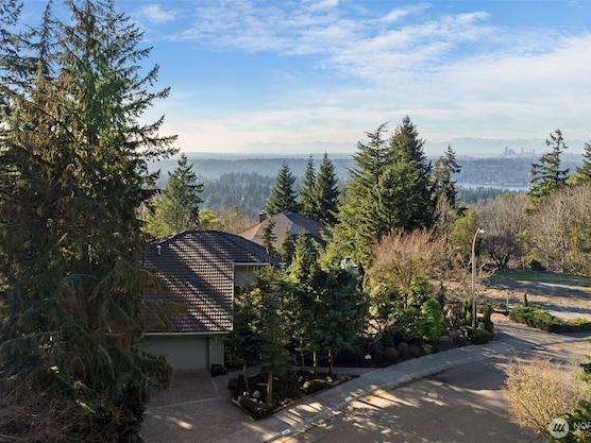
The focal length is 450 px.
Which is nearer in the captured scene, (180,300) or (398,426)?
(398,426)

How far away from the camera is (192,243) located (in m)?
23.1

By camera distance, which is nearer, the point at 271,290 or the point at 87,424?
the point at 87,424

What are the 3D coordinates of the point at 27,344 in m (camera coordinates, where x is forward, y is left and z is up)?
(11.13, 6.56, -3.02)

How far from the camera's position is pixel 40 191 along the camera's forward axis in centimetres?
1180

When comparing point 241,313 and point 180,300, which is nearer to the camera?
point 241,313

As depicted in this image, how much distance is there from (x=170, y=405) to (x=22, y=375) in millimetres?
6287

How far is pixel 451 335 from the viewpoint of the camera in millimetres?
23705

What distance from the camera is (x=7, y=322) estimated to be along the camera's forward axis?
1166 centimetres

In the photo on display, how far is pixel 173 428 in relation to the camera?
48.4 ft

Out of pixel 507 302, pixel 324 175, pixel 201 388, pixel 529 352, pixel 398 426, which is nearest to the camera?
pixel 398 426

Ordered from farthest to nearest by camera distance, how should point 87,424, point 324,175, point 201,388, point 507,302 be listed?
point 324,175 > point 507,302 > point 201,388 > point 87,424

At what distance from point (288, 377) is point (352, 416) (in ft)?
10.9

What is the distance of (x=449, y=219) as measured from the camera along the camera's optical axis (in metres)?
43.9

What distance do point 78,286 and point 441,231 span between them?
3458 cm

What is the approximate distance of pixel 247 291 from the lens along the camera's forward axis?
17.1m

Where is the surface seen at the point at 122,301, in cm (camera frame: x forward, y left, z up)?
(1242, 473, -219)

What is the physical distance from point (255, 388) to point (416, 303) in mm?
10428

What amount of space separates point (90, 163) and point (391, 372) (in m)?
14.6

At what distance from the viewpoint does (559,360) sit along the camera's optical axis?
2080 cm

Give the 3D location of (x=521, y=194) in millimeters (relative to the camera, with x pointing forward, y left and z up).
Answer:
(65377, -33163, 3899)

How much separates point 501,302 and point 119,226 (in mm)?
28017

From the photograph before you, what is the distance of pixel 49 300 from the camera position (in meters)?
11.5
